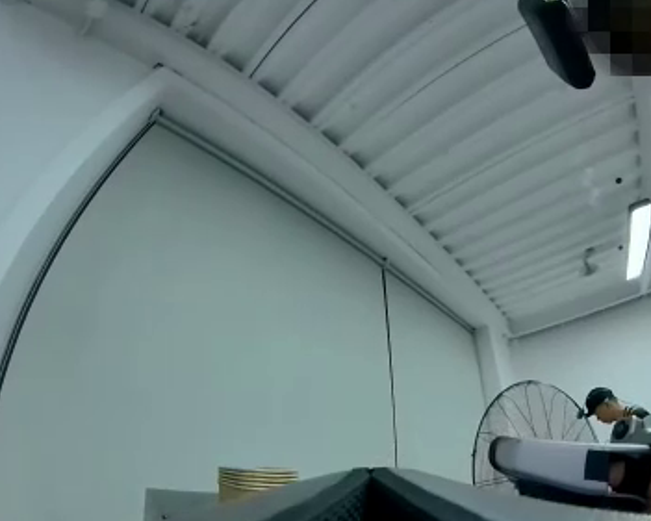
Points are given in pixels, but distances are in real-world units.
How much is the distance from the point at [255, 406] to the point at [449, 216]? Roughly 2.11 meters
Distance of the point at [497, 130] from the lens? Roughly 1.69 meters
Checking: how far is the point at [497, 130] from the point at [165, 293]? Roughly 2.13 meters
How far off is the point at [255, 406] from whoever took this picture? Roughly 1.02 meters
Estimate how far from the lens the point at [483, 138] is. Roughly 1.75 meters
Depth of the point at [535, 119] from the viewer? Roughly 1.57 meters
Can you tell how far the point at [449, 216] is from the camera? Roughly 2.30 meters
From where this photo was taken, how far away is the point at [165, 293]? Roughly 1.04 meters
